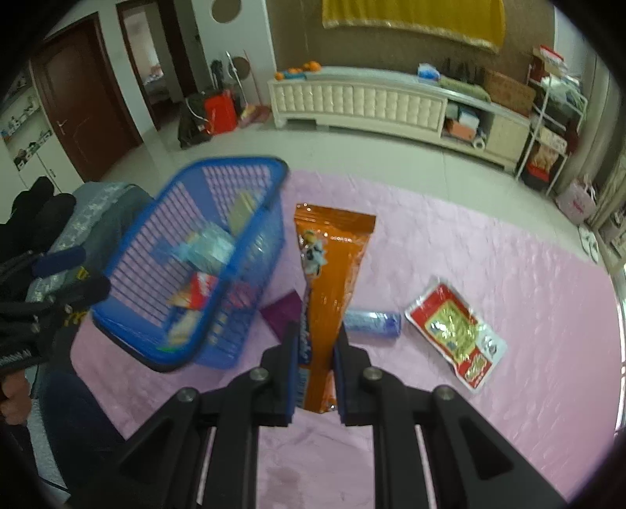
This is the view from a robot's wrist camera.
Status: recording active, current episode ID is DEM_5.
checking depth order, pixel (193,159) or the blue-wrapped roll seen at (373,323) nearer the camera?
blue-wrapped roll seen at (373,323)
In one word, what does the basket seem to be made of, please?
Plastic
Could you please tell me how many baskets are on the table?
Just one basket
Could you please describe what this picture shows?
A gripper holds an orange packet above a pink-covered table with a basket and other packaged items, in a room with a long white cabinet.
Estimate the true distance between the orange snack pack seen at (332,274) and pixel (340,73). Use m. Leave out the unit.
1.53
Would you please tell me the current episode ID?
The current episode ID is DEM_5.
